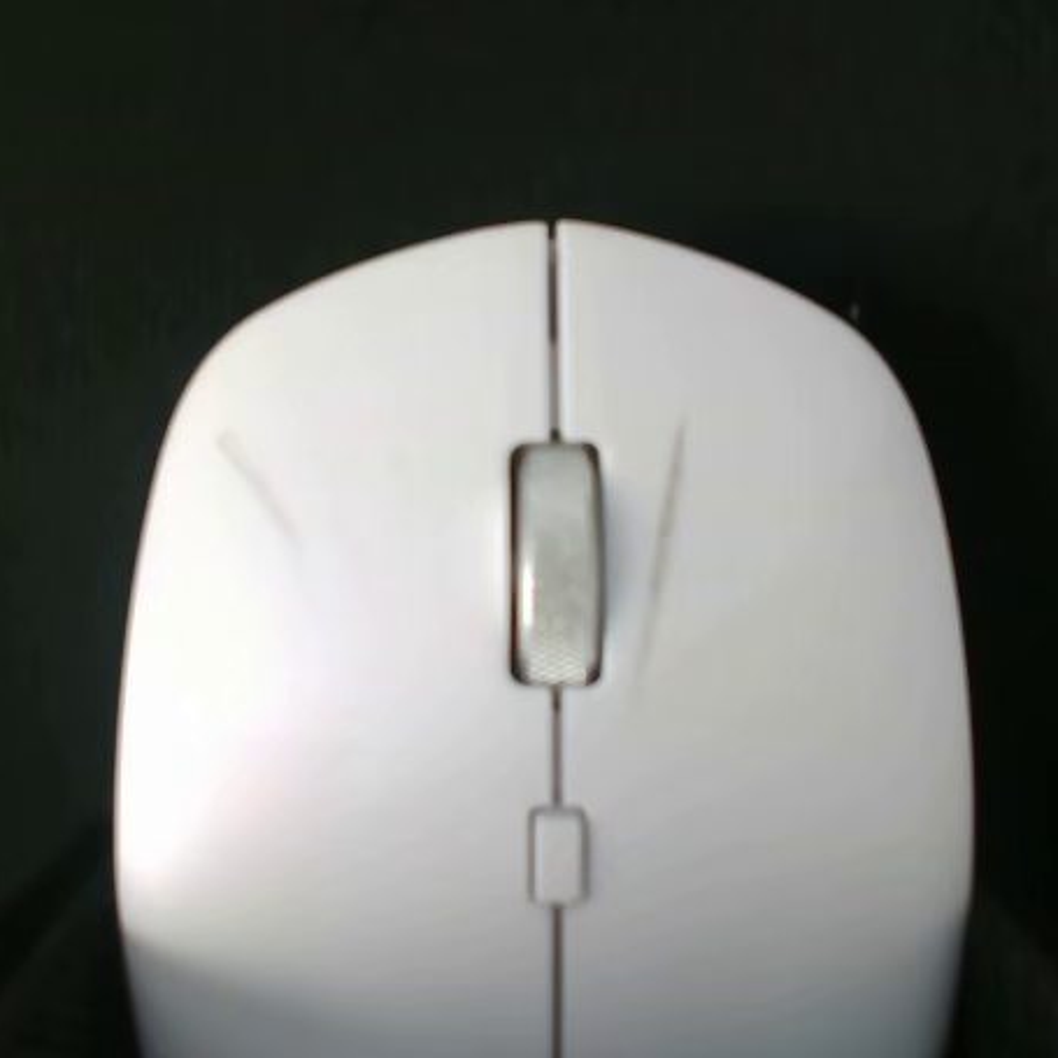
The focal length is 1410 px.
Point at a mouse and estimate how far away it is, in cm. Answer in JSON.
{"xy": [545, 719], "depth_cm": 8.9}
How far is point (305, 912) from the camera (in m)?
0.088
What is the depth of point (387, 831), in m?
0.088
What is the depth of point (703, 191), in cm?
12.5
